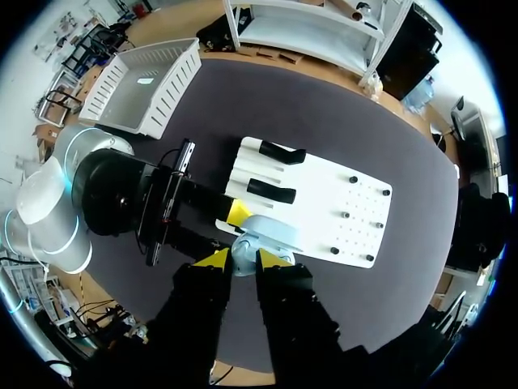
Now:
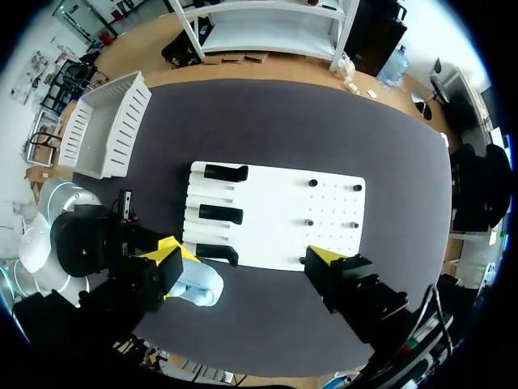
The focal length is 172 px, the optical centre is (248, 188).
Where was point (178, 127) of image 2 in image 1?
[230, 101]
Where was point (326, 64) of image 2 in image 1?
[356, 78]
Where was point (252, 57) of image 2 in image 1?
[286, 57]
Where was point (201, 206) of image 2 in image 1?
[252, 180]
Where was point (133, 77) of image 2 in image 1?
[189, 42]
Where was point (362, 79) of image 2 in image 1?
[387, 100]
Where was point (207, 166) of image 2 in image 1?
[264, 142]
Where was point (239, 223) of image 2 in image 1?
[290, 202]
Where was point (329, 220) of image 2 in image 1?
[360, 216]
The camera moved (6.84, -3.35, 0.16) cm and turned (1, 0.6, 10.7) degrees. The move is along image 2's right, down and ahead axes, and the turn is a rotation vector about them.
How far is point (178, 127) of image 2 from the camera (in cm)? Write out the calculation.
Match in image 1: (230, 101)
Lens distortion: too large to triangulate
Depth by eye ≈ 30.1 cm
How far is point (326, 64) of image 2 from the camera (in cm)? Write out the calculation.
Match in image 1: (356, 78)
Lens distortion: too large to triangulate
Depth by eye ≈ 106.9 cm
